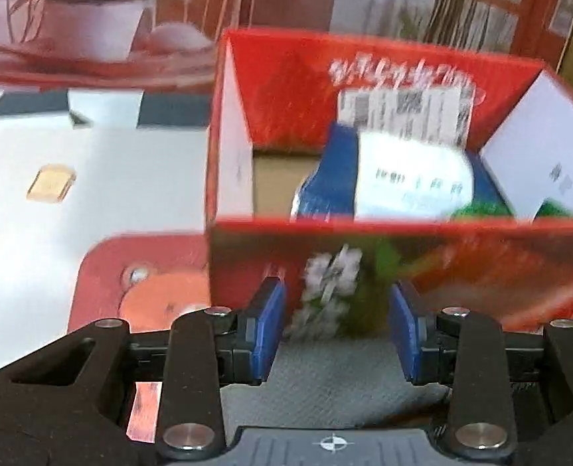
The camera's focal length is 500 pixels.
Work out how far the spot at (544, 90) is from the camera's viewpoint.
A: 398 mm
B: 230 mm
A: 398 mm
In this image, which is closer: the spot at (194, 411) or the spot at (335, 87)?
A: the spot at (194, 411)
B: the spot at (335, 87)
A: the spot at (194, 411)
distance camera the spot at (9, 103)
A: 776 mm
B: 212 mm
C: 503 mm
D: 327 mm
C: 503 mm
For this image, determine the depth of the spot at (152, 162).
A: 213 mm
B: 447 mm
C: 940 mm
D: 1977 mm
B: 447 mm
So how far away from us is the spot at (264, 140) in this picture?
A: 795 mm
B: 247 mm
C: 443 mm
C: 443 mm
Kindly provide the distance between the spot at (264, 140) and the spot at (447, 62).
A: 177 mm
B: 372 mm
A: 177 mm
Any idea how far the spot at (9, 103) is from the spot at (335, 87)?
A: 381 mm
B: 250 mm
A: 381 mm
